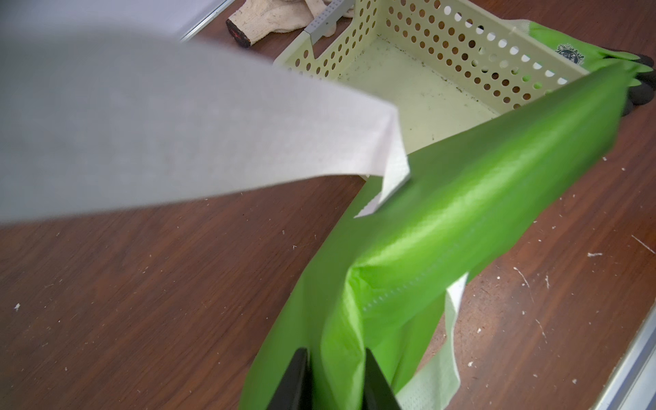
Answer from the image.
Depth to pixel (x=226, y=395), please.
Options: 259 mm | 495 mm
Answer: 259 mm
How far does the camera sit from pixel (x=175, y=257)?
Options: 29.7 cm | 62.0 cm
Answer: 29.7 cm
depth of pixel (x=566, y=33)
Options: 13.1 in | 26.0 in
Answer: 13.1 in
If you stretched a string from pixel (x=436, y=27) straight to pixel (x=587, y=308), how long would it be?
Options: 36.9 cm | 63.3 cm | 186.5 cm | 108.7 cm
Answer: 36.9 cm
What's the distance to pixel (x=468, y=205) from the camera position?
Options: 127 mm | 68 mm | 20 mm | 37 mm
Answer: 68 mm
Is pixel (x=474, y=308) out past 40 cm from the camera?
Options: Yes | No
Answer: No
